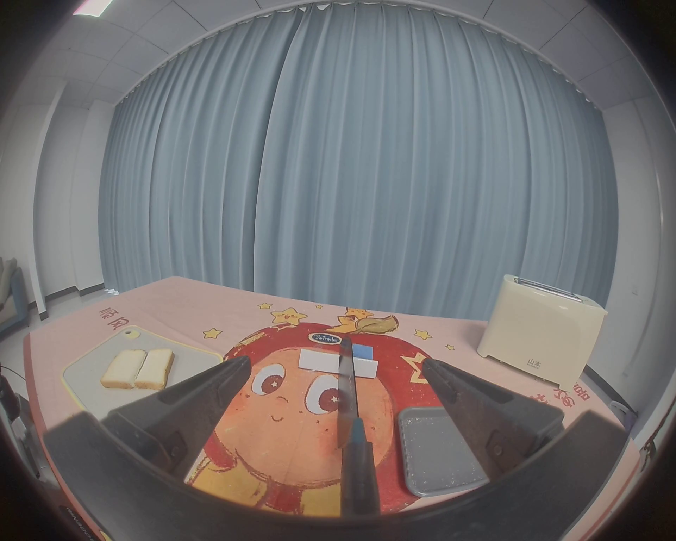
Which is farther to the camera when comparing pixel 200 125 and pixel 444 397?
pixel 200 125

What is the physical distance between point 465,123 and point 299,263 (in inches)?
48.88

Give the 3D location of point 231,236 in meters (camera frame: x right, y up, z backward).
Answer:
(-0.655, 0.209, -1.018)

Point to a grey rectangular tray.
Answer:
(436, 451)

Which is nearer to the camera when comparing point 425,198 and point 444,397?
point 444,397

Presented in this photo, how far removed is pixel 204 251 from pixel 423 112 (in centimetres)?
158.6

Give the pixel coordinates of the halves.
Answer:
[137,369]

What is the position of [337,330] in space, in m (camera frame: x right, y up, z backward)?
(-0.001, -0.124, -0.372)

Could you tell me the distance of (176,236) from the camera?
1.112 m

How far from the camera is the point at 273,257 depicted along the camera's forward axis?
1.016 meters

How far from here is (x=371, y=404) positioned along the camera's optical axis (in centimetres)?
19.9

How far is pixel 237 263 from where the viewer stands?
1.050 meters

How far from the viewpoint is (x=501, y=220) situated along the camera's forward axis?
2.594ft

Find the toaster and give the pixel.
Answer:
(542, 331)

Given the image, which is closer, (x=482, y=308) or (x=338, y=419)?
(x=338, y=419)

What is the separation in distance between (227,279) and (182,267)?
1.682 ft

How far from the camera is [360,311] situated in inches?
18.61

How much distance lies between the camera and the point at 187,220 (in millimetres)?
1062

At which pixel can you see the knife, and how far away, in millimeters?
[346,398], 168 millimeters

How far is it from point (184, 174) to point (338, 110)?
3.697 ft

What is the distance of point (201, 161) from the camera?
938mm
